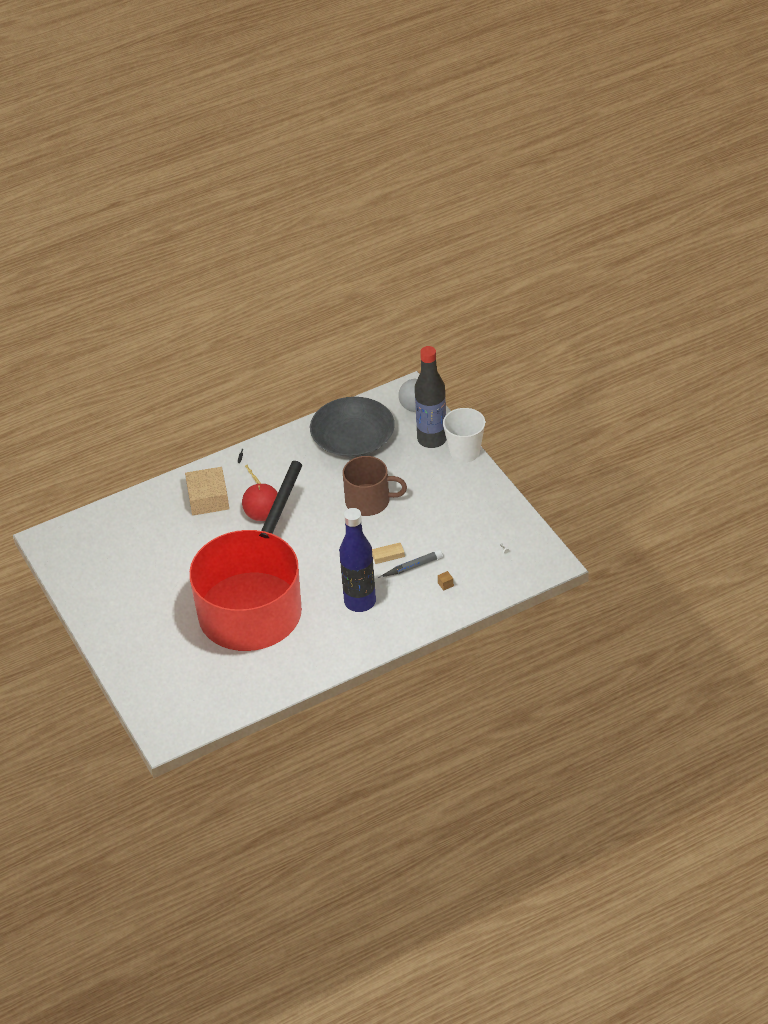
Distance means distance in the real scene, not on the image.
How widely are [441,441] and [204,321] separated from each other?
1.618 m

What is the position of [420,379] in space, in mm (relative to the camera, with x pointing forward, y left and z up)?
(4107, -71, 257)

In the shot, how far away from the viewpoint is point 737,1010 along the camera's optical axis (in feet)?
13.597

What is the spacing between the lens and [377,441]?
422.2 cm

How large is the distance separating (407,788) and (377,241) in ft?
6.164

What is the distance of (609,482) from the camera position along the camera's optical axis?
16.963 ft

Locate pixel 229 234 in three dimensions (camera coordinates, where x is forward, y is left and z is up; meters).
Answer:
(5.921, 0.433, 0.777)

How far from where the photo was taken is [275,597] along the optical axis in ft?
12.957

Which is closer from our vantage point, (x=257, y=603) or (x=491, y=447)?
(x=257, y=603)

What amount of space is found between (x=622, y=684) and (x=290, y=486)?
3.687 feet

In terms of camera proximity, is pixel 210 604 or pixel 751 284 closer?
pixel 210 604

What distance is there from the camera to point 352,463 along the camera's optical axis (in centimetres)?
409.3

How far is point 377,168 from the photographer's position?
20.011 ft

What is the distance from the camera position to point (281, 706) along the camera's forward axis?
3.772 m

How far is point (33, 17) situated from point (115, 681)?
352.4 cm

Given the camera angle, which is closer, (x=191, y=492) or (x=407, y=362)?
(x=191, y=492)

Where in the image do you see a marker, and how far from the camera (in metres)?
(414,563), 3.978 metres

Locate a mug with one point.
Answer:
[368,485]

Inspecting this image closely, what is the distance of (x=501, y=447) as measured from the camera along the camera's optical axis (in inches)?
207.64
